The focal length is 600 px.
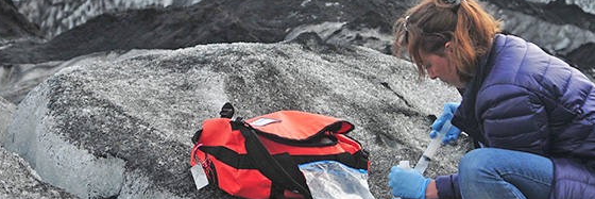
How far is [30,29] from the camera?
13624mm

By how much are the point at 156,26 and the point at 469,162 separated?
29.4ft

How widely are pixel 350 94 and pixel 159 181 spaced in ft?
7.06

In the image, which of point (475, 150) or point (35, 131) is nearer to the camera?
point (475, 150)

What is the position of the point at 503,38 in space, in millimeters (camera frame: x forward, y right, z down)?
(2107, 699, -207)

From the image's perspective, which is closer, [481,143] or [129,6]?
[481,143]

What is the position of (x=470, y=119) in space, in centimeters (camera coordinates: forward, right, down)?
(217, 61, 7)

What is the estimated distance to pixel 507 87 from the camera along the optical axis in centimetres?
191

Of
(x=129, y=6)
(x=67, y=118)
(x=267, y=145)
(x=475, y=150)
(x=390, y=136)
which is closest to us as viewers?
(x=475, y=150)

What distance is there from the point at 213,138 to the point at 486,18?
130 centimetres

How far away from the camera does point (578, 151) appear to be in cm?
194

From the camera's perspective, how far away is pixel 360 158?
2803mm

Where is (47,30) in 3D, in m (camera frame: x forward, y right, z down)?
(17.63, -7.50, -2.07)

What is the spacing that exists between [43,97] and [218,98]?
1.12 meters

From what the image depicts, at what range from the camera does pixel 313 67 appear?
5014mm

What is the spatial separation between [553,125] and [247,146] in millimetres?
1220

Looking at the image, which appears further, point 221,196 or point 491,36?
point 221,196

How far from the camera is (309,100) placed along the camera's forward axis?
14.4ft

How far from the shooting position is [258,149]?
2.60 m

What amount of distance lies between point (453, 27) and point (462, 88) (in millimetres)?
255

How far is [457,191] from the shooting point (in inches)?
85.5

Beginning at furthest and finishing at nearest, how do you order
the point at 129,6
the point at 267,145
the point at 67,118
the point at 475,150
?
the point at 129,6
the point at 67,118
the point at 267,145
the point at 475,150

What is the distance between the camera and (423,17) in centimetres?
212
